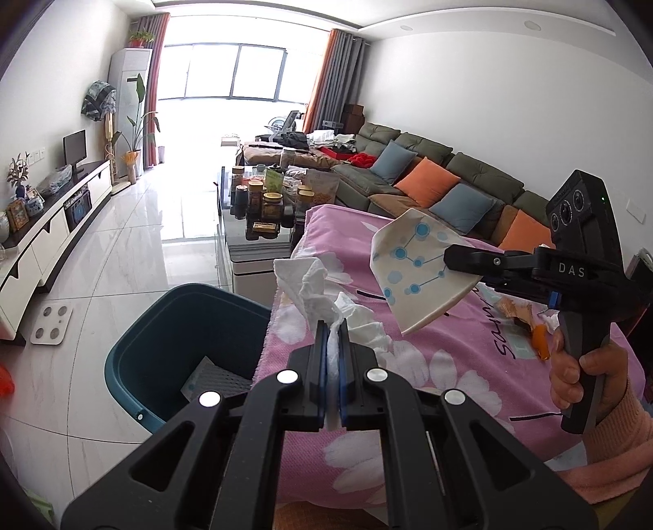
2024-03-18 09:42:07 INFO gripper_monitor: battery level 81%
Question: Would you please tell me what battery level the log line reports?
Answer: The log line reports a battery level of 81%.

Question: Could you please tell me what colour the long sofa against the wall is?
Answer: The sofa is mostly dark green.

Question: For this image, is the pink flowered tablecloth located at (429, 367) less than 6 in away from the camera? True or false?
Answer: False

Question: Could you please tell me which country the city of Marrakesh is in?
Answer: Morocco

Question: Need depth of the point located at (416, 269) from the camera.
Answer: 7.2 in

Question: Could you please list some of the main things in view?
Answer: Sofa, cushions, bin, tablecloth, tissue, jars, TV cabinet, plant

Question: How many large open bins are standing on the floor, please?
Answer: There is one large open bin on the floor.

